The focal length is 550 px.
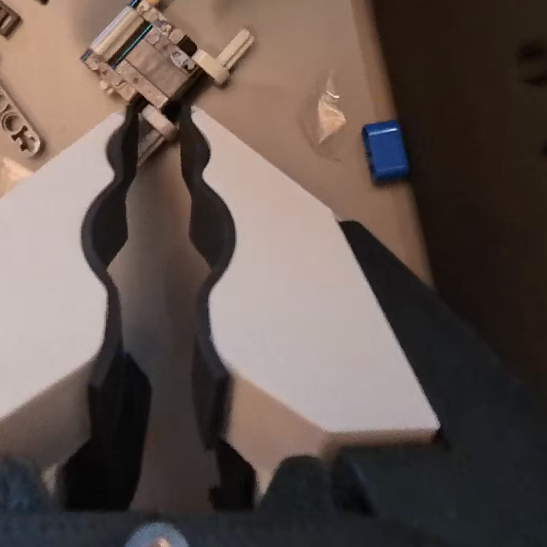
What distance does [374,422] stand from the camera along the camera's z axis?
0.072m

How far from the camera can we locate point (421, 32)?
135 millimetres

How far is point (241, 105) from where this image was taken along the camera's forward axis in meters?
0.148

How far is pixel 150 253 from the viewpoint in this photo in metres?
0.150

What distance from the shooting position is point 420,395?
0.076 m

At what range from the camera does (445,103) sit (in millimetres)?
135

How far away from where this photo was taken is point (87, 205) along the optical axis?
9.3cm

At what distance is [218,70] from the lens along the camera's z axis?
0.463 ft
